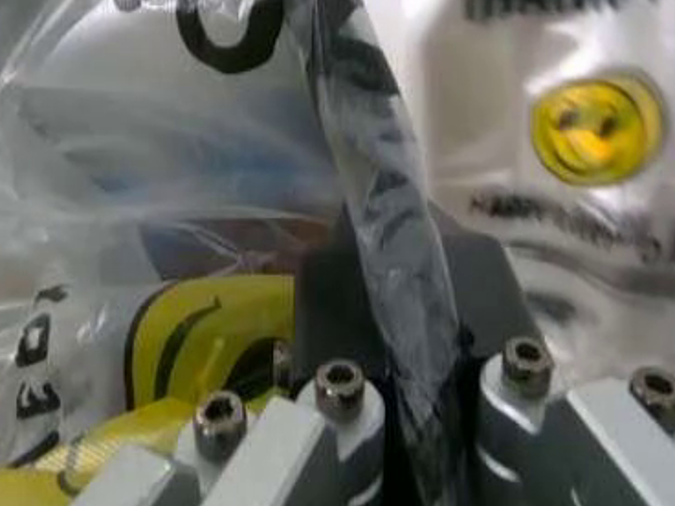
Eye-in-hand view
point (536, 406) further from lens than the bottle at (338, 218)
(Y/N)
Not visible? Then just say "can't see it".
can't see it

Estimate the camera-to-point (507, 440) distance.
93 millimetres

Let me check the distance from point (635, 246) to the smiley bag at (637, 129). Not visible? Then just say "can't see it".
61 millimetres

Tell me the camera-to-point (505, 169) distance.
519 millimetres

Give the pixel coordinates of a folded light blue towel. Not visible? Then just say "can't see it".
can't see it

